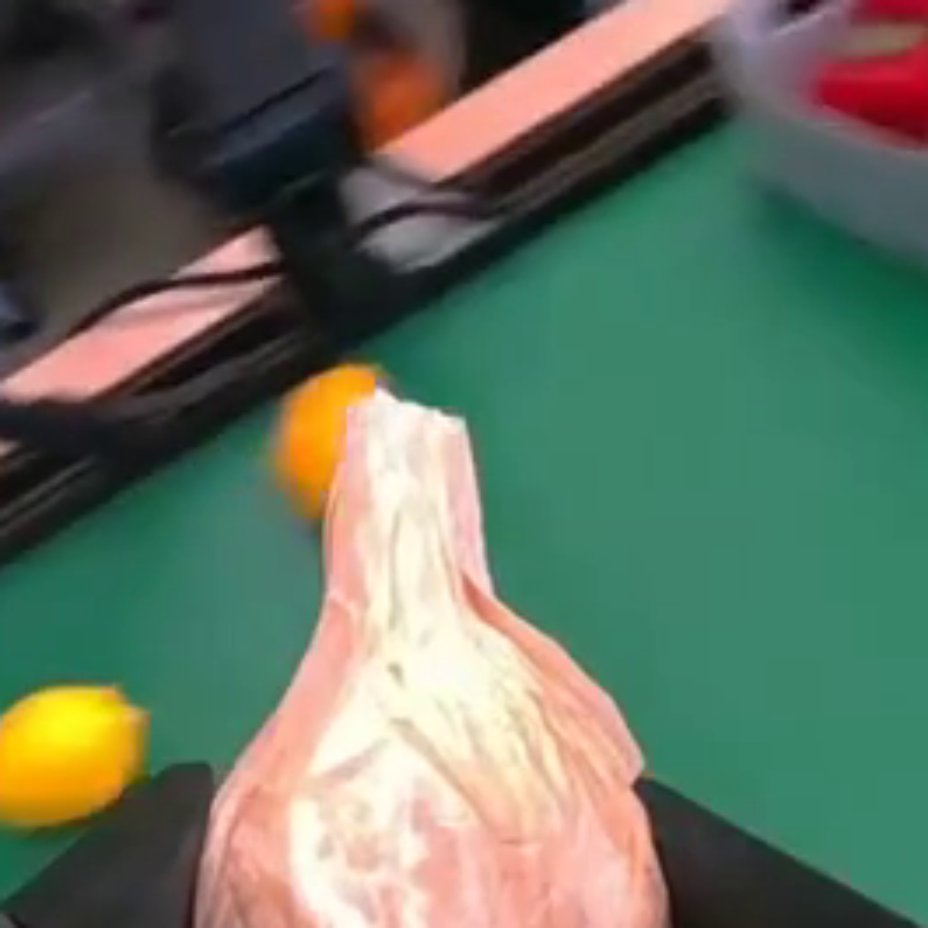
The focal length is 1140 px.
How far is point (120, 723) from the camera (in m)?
0.446
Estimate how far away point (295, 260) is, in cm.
58.1
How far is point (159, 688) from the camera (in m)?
0.497
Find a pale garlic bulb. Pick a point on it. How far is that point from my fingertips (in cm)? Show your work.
Where the fingertips would meet: at (435, 815), depth ≈ 10.9 cm
Pale garlic bulb: at (425, 866), depth ≈ 8.4 cm
Forward = object depth - fingertip depth = 8.4 - 10.9 = -2.5 cm
Right of the fingertips ≈ -0.3 cm
Down from the fingertips ≈ 0.0 cm
Distance = √(forward² + right² + down²) = √((-2.5)² + (-0.3)² + 0.0²) = 2.5 cm
